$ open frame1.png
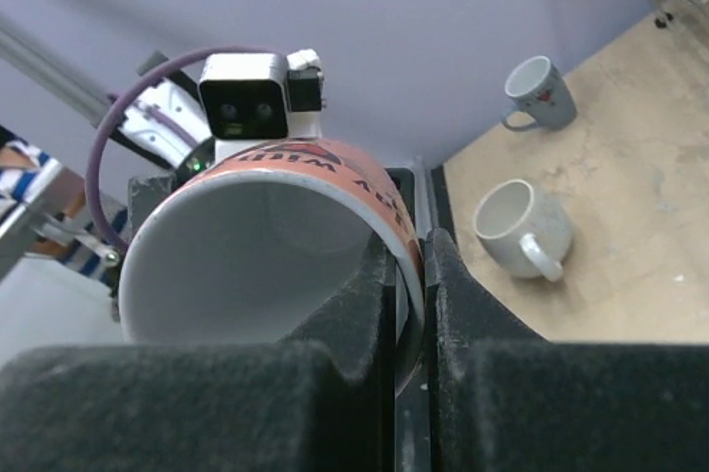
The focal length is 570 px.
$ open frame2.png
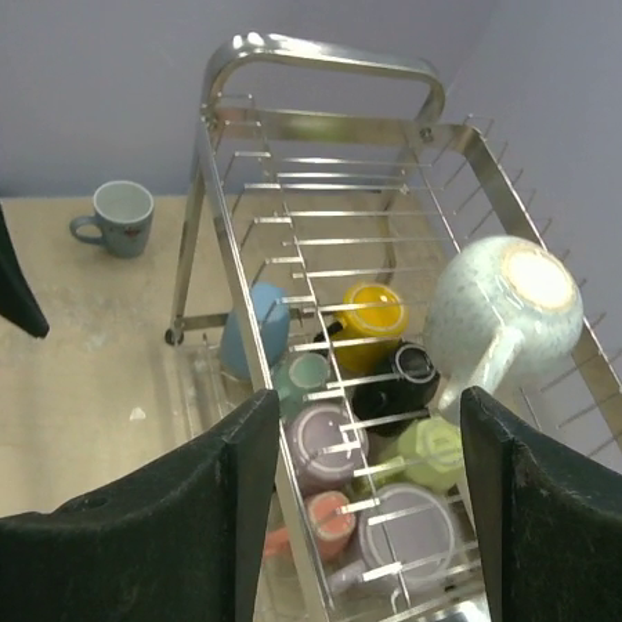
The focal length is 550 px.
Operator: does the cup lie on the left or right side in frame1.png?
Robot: right
